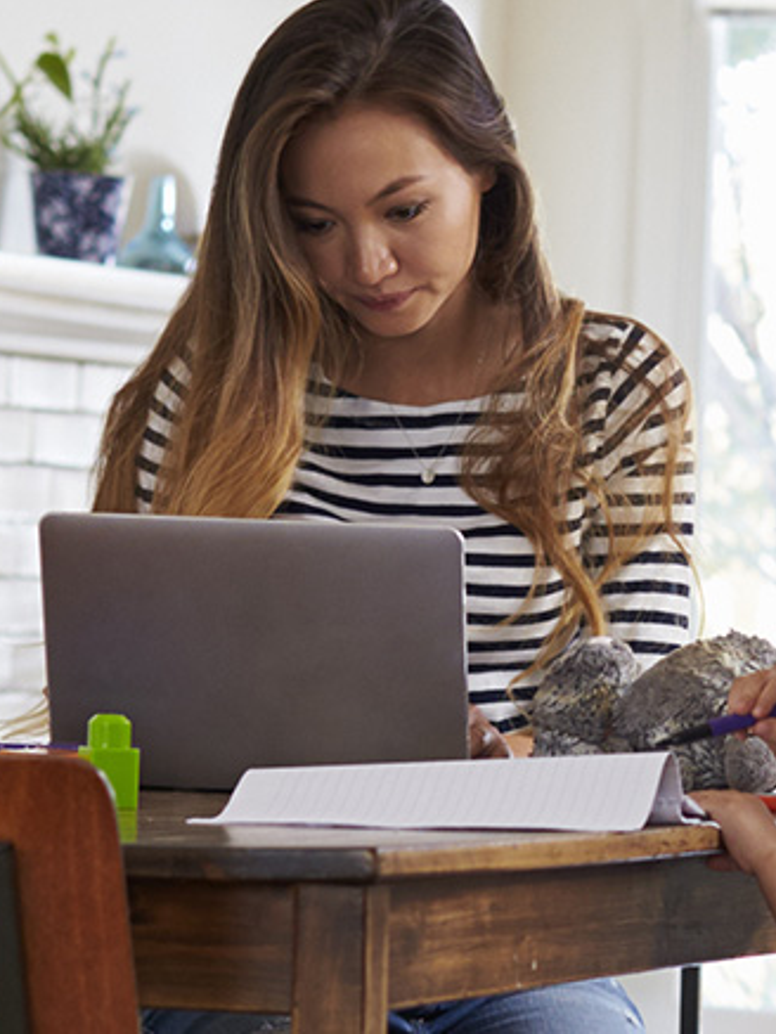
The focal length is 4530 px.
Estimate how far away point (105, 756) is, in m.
4.908
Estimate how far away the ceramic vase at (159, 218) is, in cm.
747.1
